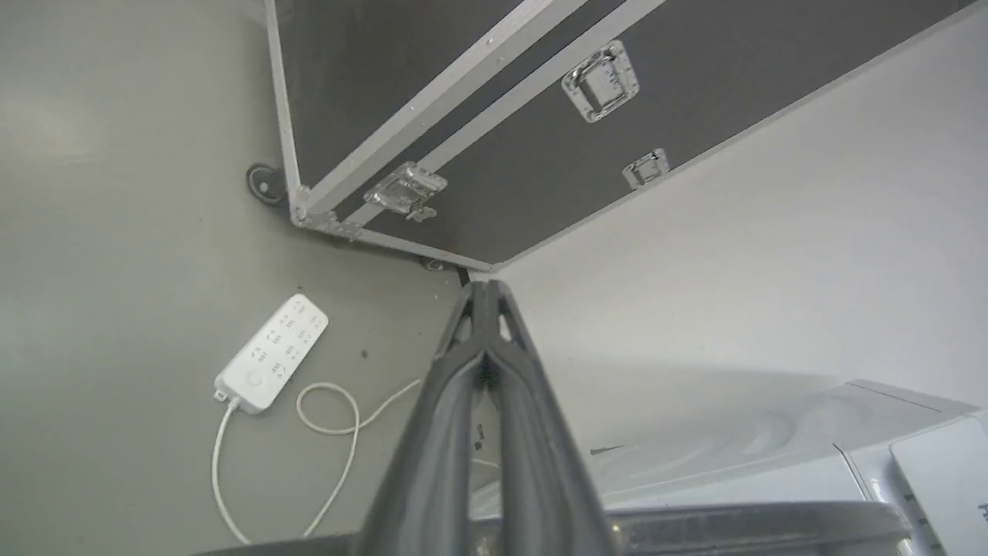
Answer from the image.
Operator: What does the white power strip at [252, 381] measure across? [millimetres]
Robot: 100 millimeters
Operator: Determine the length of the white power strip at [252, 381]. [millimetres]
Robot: 245 millimeters
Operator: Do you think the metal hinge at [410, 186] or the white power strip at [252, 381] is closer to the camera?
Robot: The white power strip
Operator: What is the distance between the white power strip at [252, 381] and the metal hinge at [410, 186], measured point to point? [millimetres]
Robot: 458 millimeters
